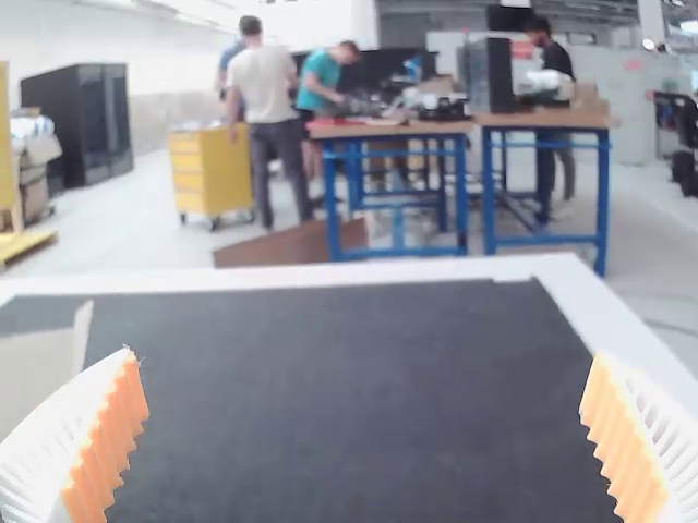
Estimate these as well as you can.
Between the spot at pixel (63, 191) and the spot at pixel (504, 328), the more distant from the lens is the spot at pixel (63, 191).
Between the spot at pixel (442, 317) and the spot at pixel (468, 352), the more distant from the lens is the spot at pixel (442, 317).
Between the spot at pixel (20, 157) and the spot at pixel (680, 82), the more distant from the lens is the spot at pixel (680, 82).
